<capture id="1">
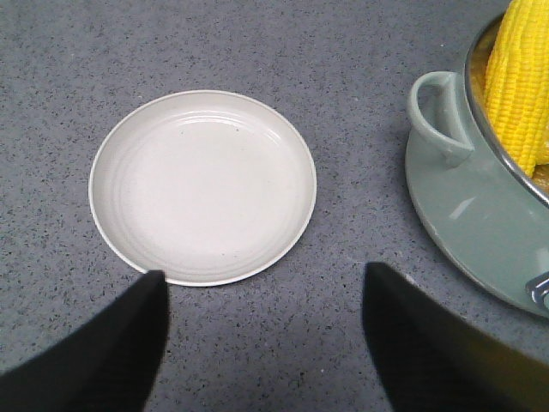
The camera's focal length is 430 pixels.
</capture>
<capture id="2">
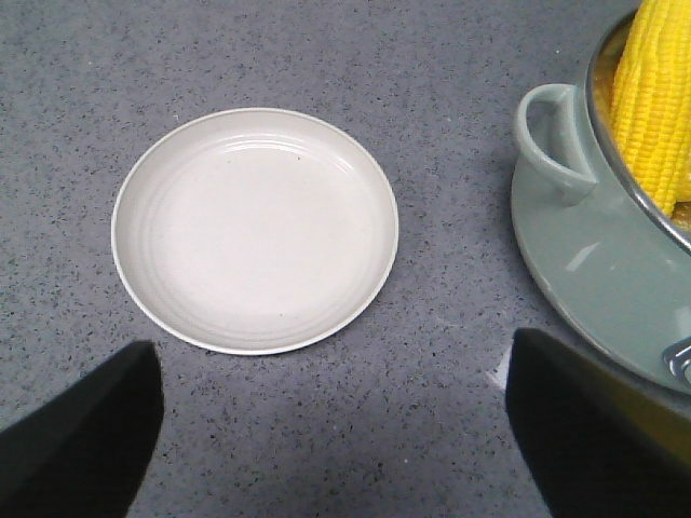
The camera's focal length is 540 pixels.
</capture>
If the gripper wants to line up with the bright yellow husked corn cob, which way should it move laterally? Right
